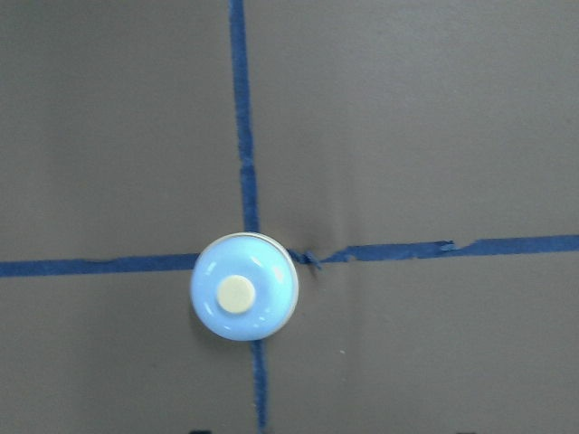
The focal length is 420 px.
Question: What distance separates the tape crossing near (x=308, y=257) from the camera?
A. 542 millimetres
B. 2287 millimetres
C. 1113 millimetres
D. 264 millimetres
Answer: D.

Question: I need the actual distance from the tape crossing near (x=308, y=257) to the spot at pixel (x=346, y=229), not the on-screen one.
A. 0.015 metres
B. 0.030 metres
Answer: B.

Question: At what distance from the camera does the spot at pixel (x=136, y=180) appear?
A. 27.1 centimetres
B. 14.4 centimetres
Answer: A.

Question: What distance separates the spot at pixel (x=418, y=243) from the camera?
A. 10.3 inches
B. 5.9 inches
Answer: A.

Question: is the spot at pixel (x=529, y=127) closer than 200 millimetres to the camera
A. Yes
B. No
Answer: B.

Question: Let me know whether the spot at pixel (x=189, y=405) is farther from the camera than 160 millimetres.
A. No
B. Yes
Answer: B.

